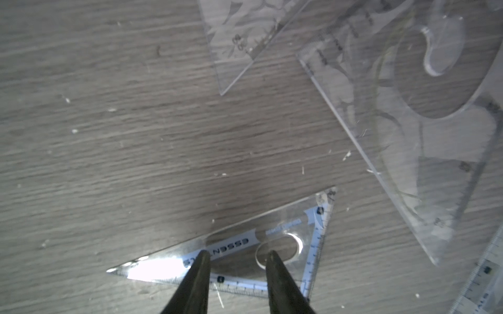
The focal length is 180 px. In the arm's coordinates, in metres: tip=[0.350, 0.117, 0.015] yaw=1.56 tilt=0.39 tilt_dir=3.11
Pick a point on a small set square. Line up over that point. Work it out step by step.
Small set square: at (237, 241)
Going straight down, the gripper lands at: (244, 253)
Error right in the picture ≈ -0.004 m
Error up in the picture ≈ 0.006 m
Picture right, in the arm's axes = (cos(yaw), sin(yaw)) = (cos(1.56), sin(1.56)) = (0.011, 1.000)
Picture up, in the arm's axes = (-sin(yaw), cos(yaw)) = (-1.000, 0.011)
Move = error right × picture right + error up × picture up = -0.004 × (0.011, 1.000) + 0.006 × (-1.000, 0.011) = (-0.006, -0.004) m
Goal = tip + move = (0.350, 0.117) + (-0.006, -0.004) = (0.344, 0.113) m
Distance to move = √((-0.006)² + (-0.004)²) = 0.007 m
Lined up before the move (within 0.02 m)? 0.007 < 0.02, so yes
